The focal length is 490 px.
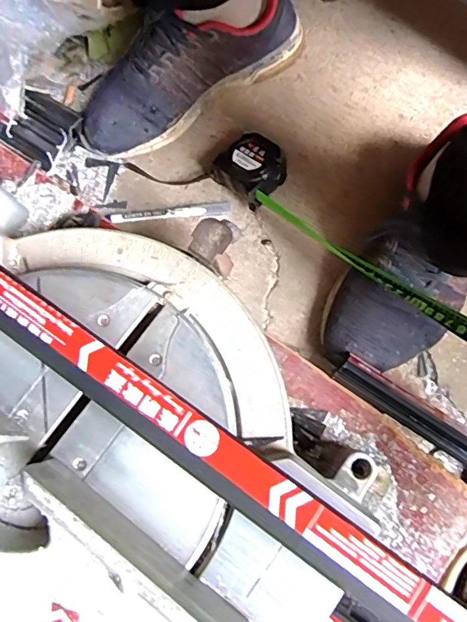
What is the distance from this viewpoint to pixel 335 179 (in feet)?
1.81

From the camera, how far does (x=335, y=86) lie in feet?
1.93

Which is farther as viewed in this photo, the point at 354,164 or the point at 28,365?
the point at 354,164

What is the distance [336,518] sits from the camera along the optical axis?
307 millimetres

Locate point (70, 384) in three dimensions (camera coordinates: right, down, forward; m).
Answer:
(-0.132, 0.060, 0.396)

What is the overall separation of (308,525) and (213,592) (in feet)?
0.33

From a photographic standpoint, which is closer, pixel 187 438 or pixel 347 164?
pixel 187 438

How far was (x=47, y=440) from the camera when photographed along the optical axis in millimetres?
388

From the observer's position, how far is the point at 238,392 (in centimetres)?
40.5

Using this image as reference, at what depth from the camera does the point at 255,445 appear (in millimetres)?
391

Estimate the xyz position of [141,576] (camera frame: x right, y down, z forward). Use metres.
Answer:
(-0.056, 0.161, 0.296)

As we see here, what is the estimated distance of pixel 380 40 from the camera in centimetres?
59.7

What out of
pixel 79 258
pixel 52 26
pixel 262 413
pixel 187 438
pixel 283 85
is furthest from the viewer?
pixel 283 85

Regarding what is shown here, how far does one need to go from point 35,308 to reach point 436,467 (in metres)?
0.36

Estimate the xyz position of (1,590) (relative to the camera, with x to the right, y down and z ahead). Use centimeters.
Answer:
(-17.2, 20.7, 36.3)

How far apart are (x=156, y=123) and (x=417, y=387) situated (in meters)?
0.39

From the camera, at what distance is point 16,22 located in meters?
0.50

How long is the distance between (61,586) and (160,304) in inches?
8.62

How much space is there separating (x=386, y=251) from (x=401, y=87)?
0.26 m

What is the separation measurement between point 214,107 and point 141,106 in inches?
3.74

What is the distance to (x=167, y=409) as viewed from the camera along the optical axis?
333 mm

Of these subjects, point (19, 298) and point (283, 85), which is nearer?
point (19, 298)

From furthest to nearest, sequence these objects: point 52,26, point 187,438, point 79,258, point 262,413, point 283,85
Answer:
point 283,85 > point 52,26 > point 79,258 > point 262,413 > point 187,438
